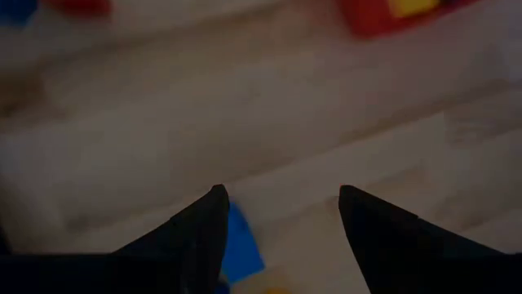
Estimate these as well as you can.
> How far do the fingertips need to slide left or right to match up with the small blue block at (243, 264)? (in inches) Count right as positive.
-1.0
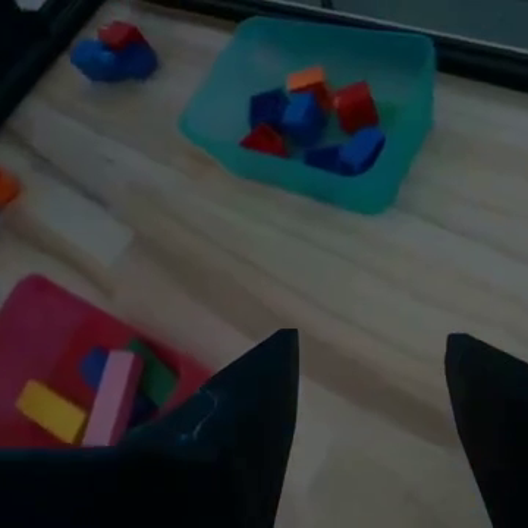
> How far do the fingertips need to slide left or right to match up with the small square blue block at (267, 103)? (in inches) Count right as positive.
-2.7
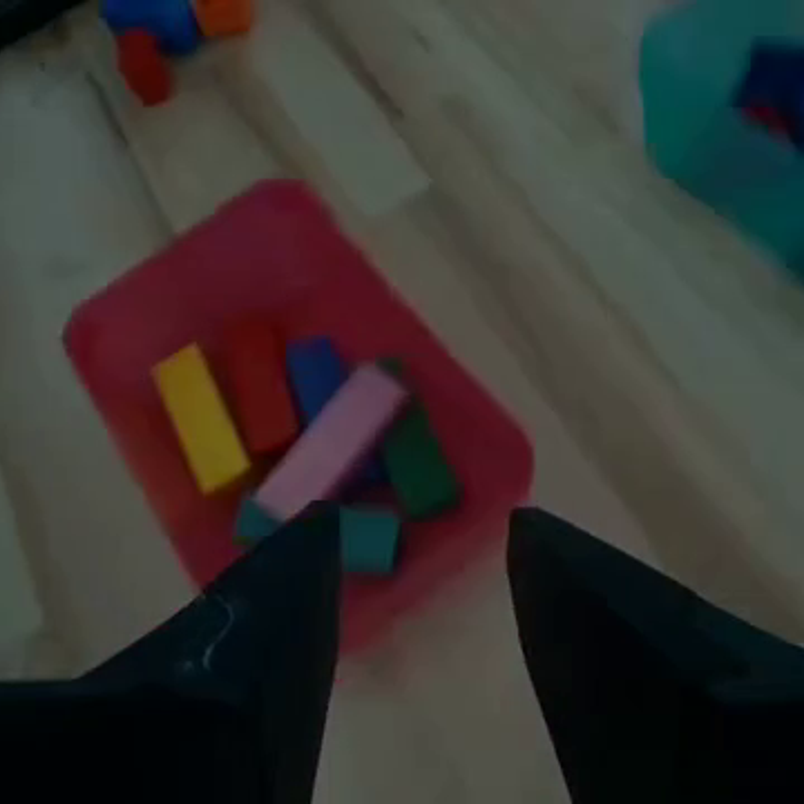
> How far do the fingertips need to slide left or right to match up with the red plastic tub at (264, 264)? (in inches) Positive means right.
-2.3
